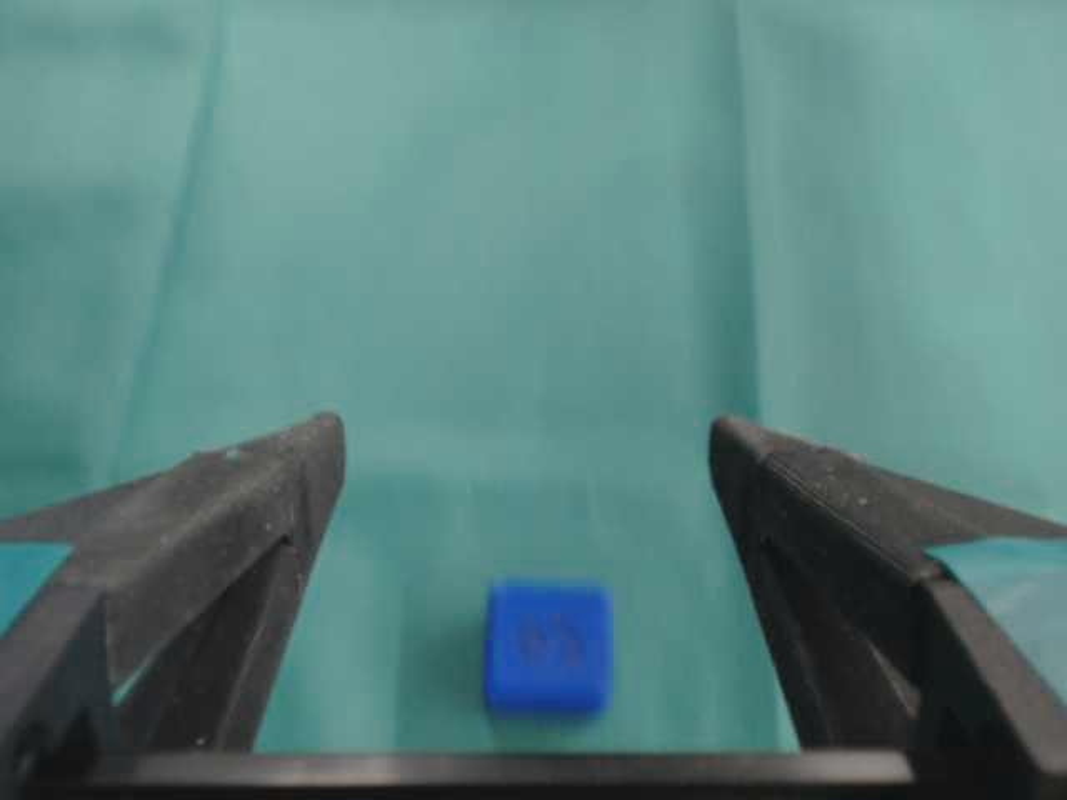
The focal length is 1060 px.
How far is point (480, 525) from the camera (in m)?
0.379
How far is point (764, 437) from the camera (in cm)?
14.6
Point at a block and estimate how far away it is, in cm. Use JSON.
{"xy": [549, 644], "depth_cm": 32.1}
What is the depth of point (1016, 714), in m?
0.088
